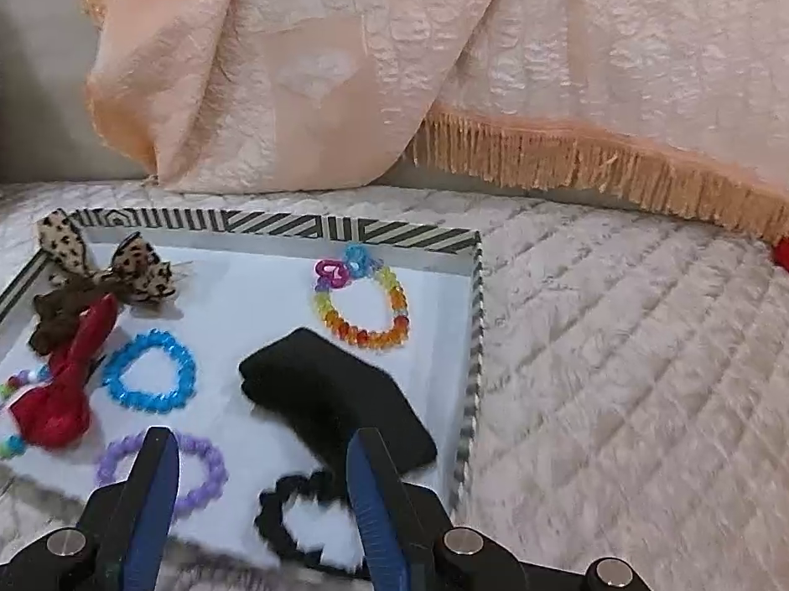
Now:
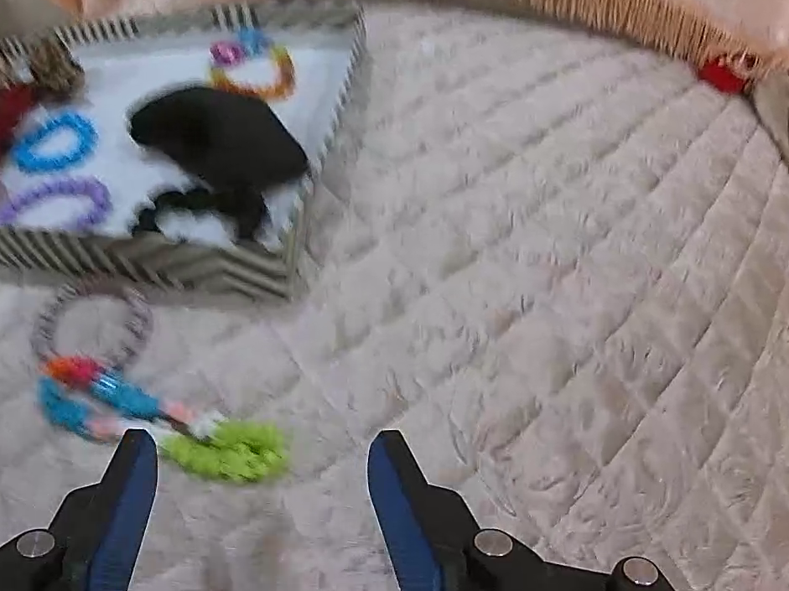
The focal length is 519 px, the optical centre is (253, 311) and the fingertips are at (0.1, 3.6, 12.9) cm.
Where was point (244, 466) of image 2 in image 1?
out of view
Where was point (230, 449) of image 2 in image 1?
out of view
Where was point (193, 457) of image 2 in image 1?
out of view
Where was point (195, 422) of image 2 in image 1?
out of view
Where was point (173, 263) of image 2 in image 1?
[312, 584]
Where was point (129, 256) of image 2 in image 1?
[266, 571]
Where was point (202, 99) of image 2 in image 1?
[321, 361]
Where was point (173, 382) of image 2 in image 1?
out of view
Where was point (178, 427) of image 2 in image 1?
out of view
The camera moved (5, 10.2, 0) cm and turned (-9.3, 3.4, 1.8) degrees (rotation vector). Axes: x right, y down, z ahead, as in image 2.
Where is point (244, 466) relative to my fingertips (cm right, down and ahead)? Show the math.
In image 1: out of view, so can't triangulate
Depth ≈ 16.9 cm
Right of the camera ≈ -0.3 cm
Down from the camera ≈ 5.2 cm
From the fingertips = (right, down, depth) - fingertips = (-0.3, 5.2, 16.9) - (0.1, 3.6, 12.9) = (-0.4, 1.6, 4.0) cm
Between the fingers? no
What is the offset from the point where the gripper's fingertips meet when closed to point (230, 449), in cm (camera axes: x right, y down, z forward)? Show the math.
In image 1: out of view, so can't triangulate
Depth ≈ 17.4 cm
Right of the camera = (x - centre x) · depth / focal length = (230 - 253) · 17.4 / 519 = -0.8 cm
Down from the camera = (y - centre y) · depth / focal length = (449 - 311) · 17.4 / 519 = 4.6 cm
From the fingertips = (right, down, depth) - fingertips = (-0.8, 4.6, 17.4) - (0.1, 3.6, 12.9) = (-0.9, 1.0, 4.5) cm
Between the fingers? no
